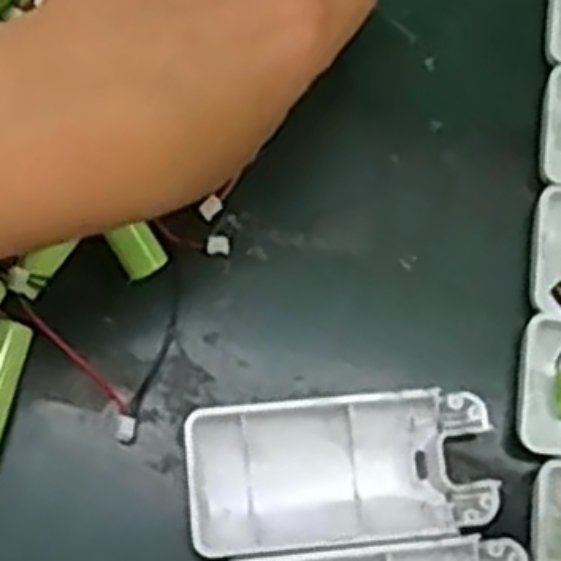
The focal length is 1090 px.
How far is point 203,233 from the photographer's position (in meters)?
0.368

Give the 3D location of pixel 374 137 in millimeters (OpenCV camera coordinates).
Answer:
(33, -50, 385)

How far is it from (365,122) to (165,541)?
15.9 centimetres

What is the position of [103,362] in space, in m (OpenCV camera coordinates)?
(-0.058, 0.027, 0.358)

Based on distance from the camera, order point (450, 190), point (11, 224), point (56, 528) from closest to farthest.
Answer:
1. point (11, 224)
2. point (56, 528)
3. point (450, 190)

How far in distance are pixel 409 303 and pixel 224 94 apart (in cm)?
11.2

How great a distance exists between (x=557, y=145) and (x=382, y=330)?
87 millimetres

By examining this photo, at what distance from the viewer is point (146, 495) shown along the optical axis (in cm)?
34.9

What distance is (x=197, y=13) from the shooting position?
294 millimetres

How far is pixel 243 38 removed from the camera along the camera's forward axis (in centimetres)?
29.6

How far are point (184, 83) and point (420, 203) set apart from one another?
120mm

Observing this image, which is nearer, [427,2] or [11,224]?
[11,224]

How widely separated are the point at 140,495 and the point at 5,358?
0.062 m

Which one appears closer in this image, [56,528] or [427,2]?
[56,528]

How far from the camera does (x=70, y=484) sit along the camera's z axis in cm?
34.9

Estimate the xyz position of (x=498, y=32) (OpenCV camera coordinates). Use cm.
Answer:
(7.9, -9.0, 39.8)

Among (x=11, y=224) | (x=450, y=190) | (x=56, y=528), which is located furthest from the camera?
(x=450, y=190)

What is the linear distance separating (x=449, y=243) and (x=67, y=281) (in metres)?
0.130

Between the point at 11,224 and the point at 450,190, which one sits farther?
the point at 450,190

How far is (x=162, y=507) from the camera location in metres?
0.348

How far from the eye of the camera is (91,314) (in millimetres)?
361

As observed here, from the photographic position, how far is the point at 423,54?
1.297ft

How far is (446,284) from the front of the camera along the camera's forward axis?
37.1cm
